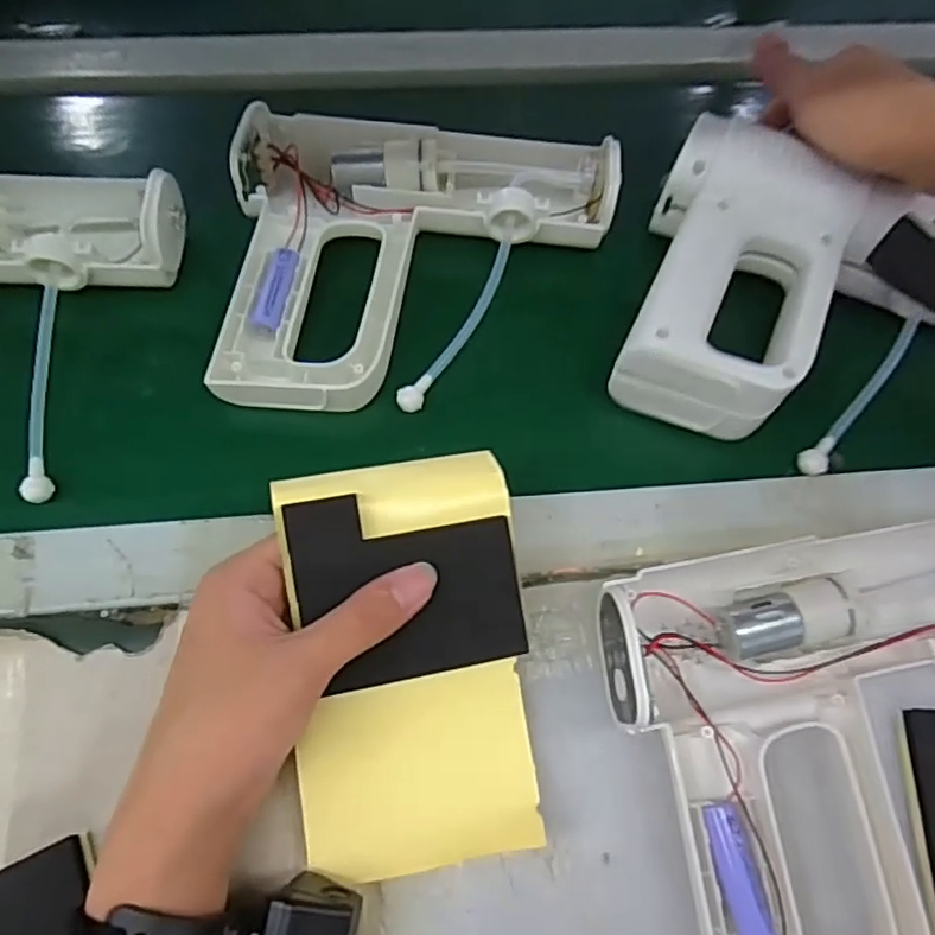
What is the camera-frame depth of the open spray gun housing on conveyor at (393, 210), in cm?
39.6
